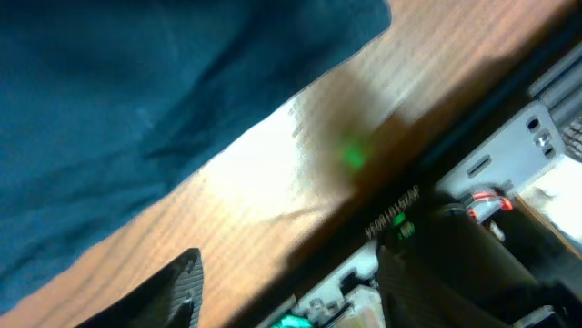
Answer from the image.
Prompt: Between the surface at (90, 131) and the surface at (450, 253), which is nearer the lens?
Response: surface at (90, 131)

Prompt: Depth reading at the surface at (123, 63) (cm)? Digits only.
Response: 11.6

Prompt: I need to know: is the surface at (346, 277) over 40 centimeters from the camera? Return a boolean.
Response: false

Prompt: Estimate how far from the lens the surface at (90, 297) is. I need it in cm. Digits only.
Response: 19.6

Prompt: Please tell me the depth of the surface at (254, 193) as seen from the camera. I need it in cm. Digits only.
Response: 17.9

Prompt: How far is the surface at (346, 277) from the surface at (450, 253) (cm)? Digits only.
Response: 7.4

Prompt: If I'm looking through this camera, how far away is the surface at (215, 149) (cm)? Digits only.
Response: 15.0

